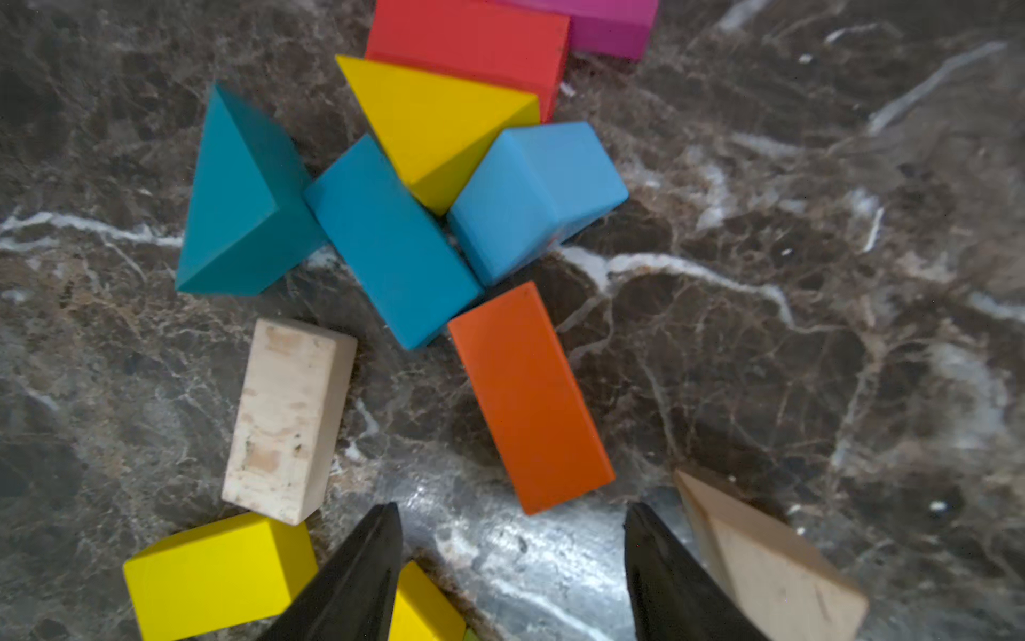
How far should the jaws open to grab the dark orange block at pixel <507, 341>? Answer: 29 millimeters.
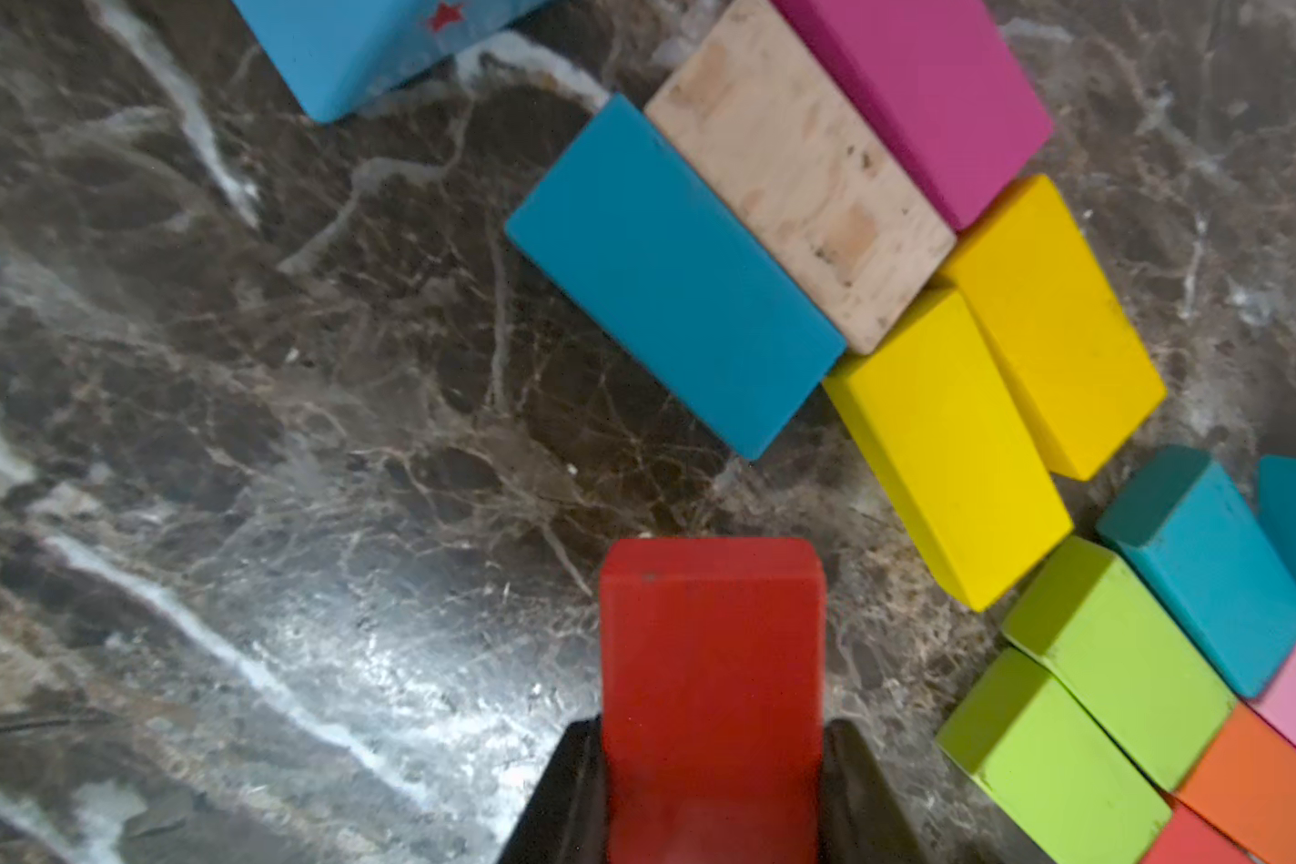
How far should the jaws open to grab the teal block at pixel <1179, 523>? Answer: 31 millimeters.
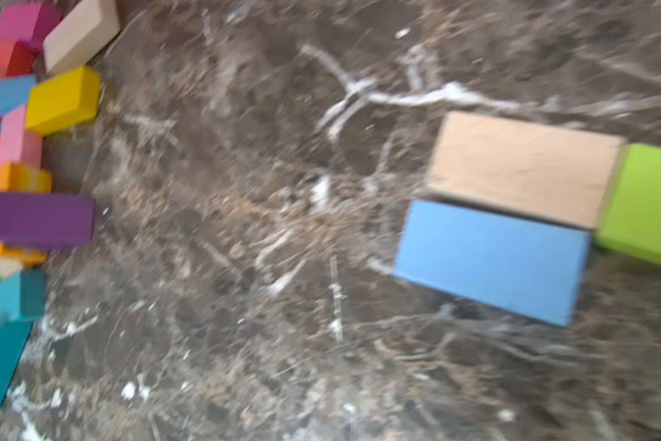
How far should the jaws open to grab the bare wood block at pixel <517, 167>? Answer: 30 millimeters.
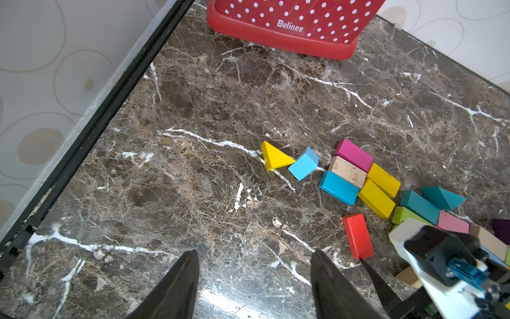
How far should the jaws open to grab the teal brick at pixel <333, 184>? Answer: 33 millimeters.
